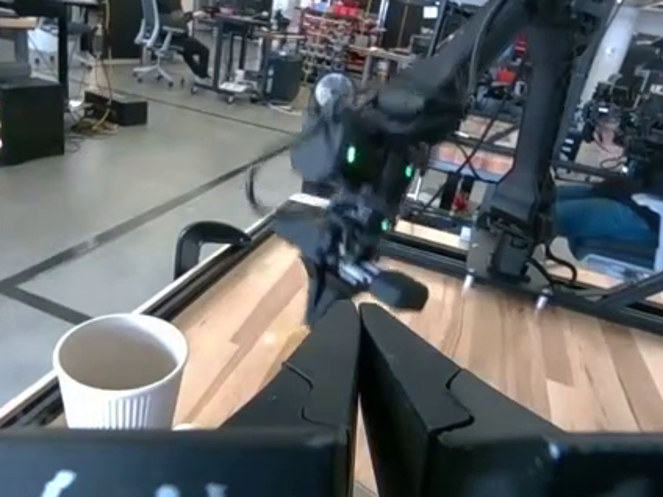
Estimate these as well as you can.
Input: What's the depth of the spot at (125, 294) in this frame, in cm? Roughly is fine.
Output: 205 centimetres
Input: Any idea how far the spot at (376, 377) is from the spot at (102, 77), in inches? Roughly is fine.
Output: 208 inches
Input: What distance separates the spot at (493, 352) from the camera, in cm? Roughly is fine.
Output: 63 centimetres
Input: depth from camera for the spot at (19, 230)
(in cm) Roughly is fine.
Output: 240 centimetres
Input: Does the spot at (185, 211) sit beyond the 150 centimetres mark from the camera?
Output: yes
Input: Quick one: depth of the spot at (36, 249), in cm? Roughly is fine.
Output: 227 centimetres
